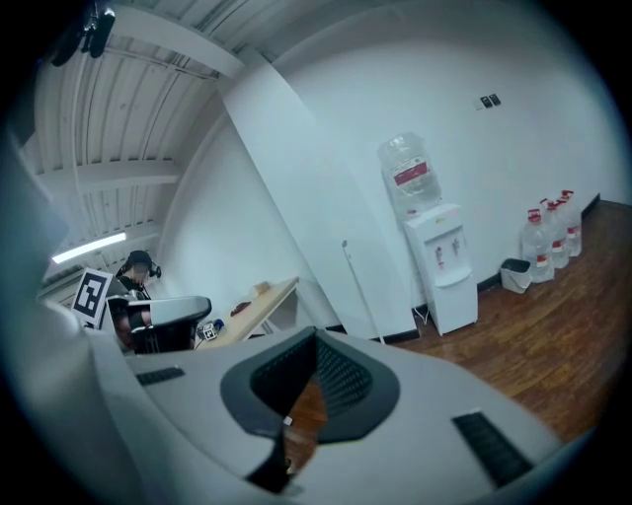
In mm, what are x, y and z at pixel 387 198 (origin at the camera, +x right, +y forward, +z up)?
(499, 951, 371)

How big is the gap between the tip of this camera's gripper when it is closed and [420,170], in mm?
898

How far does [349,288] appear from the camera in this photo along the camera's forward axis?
99.4 cm

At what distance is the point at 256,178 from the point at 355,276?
4.122 ft

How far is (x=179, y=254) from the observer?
7.722 ft

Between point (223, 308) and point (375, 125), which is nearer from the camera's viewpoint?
point (375, 125)

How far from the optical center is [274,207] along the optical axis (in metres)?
1.320

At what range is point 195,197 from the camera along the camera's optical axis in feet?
5.587

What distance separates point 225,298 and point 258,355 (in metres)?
2.527

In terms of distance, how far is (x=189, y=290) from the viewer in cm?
263.2

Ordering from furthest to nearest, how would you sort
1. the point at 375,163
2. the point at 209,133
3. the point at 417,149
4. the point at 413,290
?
the point at 209,133 > the point at 413,290 > the point at 375,163 > the point at 417,149

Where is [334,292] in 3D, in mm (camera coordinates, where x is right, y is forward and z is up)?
(131, 1048, -295)

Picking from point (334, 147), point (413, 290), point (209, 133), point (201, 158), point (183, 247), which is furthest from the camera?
point (183, 247)

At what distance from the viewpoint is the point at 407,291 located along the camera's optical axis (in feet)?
3.548

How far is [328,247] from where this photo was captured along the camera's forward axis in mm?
960

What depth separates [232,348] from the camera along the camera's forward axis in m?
0.067

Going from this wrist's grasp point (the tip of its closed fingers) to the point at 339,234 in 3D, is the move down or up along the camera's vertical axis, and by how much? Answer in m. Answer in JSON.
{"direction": "up", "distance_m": 0.161}

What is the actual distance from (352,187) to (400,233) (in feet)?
1.639

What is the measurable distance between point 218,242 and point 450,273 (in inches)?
91.57

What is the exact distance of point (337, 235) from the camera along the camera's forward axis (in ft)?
3.004

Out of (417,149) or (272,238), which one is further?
(272,238)

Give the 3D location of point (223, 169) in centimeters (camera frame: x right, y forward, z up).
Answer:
(-104.1, 139.8, 93.3)

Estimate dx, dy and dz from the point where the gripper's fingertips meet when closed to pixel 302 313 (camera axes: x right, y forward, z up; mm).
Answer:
(-142, 1481, -634)

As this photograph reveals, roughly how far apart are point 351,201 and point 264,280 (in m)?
1.284

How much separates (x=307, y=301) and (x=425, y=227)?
123.3 centimetres

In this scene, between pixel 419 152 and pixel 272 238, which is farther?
pixel 272 238

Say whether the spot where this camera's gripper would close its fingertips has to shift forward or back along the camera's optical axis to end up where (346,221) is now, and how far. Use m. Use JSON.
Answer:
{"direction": "forward", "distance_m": 0.765}
